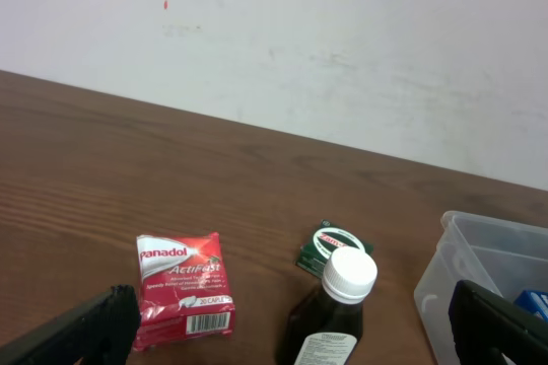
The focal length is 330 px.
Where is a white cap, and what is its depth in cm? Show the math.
Location: (350, 268)
Opposite edges: (337, 299), (361, 250)
Size in the image = √((361 − 337)² + (299 − 250)²) = 55 px
Physical size ≈ 3.3 cm
Distance from the camera = focal length × physical size / size in the image = 330 × 3.3 / 55 = 19.8 cm
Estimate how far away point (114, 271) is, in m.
0.284
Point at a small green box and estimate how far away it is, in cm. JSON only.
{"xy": [330, 237], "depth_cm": 34.9}
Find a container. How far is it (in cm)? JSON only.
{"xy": [512, 257], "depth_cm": 31.3}
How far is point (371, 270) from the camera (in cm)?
19.8
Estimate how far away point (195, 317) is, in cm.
23.7
